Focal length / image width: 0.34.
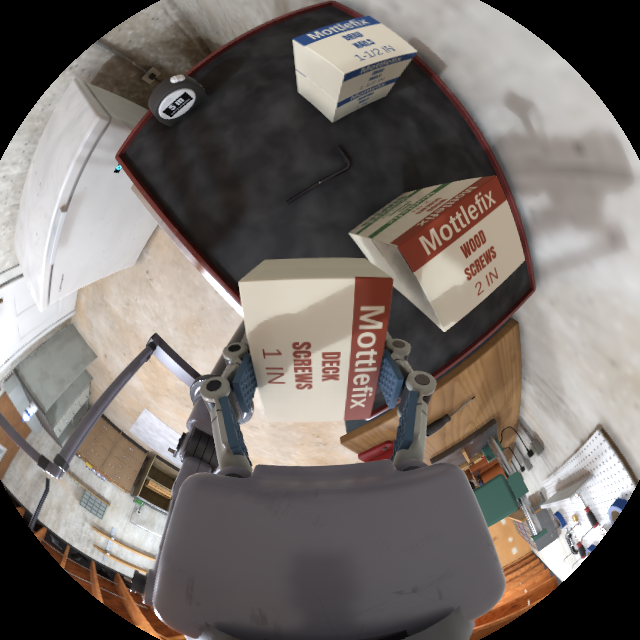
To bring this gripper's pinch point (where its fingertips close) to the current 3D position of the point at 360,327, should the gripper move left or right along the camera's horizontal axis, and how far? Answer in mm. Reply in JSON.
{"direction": "right", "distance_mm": 22}

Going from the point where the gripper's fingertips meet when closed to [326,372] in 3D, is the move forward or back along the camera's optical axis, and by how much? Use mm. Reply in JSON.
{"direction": "back", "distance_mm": 26}

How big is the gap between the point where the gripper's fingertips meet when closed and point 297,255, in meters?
0.164

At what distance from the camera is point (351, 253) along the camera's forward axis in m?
0.267

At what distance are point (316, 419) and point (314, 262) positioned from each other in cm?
9.9

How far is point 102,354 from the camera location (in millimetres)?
1452

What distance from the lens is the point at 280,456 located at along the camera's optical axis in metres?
2.089

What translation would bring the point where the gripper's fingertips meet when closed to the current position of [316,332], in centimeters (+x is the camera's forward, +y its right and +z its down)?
(-3.7, 0.1, -1.3)

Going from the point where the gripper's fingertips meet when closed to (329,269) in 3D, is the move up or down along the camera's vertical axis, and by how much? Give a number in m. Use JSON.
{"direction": "up", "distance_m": 0.044}

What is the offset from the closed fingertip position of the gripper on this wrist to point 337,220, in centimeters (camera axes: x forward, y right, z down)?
(10.9, 2.4, -14.2)

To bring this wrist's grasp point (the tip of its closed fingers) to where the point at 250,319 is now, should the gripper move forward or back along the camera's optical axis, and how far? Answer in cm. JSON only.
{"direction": "back", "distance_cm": 4.1}

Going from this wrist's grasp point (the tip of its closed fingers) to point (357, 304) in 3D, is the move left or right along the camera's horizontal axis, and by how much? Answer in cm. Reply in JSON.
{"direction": "right", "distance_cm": 1.9}

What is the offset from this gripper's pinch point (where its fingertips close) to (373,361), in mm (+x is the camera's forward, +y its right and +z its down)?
(-28, 31, 4)

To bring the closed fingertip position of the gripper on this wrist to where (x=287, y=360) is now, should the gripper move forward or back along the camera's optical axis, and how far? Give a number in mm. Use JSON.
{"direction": "back", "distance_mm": 30}

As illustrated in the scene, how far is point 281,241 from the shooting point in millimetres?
257

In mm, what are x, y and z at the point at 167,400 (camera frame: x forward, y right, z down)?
(1694, -1543, 815)

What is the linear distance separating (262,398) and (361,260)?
4.13 inches

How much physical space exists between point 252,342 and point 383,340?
66mm

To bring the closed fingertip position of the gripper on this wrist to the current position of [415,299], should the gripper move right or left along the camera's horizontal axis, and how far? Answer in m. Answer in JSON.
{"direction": "right", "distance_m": 0.077}

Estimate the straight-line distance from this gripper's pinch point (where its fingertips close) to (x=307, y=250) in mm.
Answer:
165
